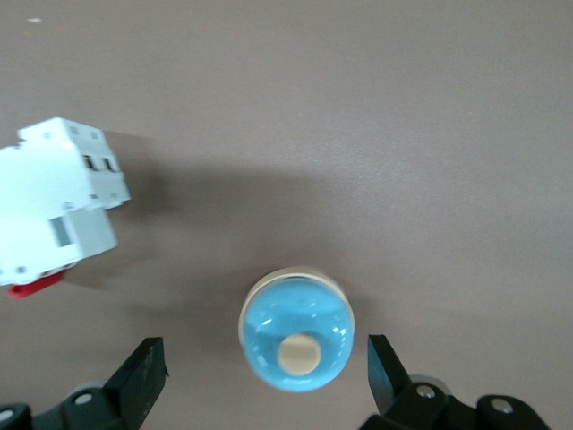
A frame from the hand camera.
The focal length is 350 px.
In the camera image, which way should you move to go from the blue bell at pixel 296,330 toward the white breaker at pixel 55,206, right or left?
left
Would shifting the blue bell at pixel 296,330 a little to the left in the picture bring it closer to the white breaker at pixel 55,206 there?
yes
